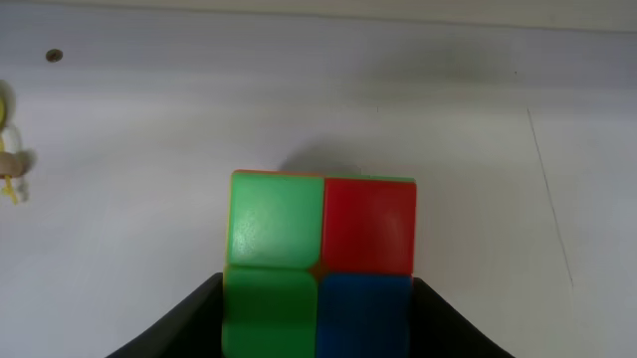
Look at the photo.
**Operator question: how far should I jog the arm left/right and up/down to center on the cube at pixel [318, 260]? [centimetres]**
0.0 to the right, 1.7 up

